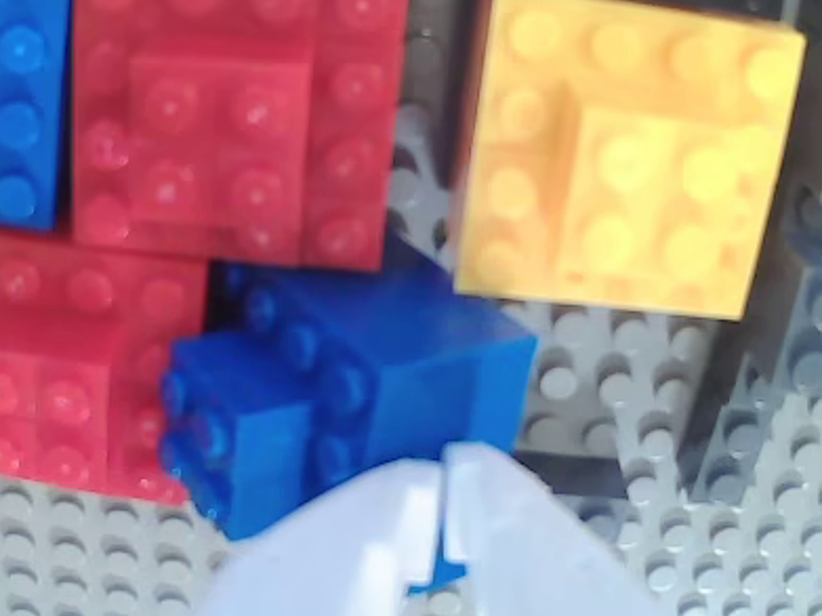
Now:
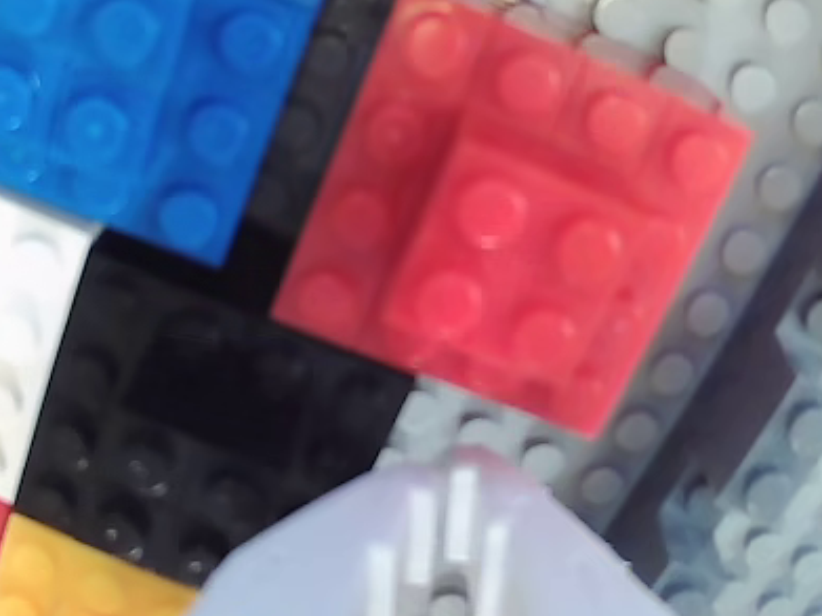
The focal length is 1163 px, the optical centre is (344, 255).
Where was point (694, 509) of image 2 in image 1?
out of view
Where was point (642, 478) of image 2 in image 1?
out of view
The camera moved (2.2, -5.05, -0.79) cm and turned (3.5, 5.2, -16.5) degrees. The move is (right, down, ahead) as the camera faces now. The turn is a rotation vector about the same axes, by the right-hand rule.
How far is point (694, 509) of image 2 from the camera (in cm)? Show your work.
Same point in image 1: out of view, so can't triangulate
Depth ≈ 11.6 cm
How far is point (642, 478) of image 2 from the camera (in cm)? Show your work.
Same point in image 1: out of view, so can't triangulate
Depth ≈ 12.7 cm
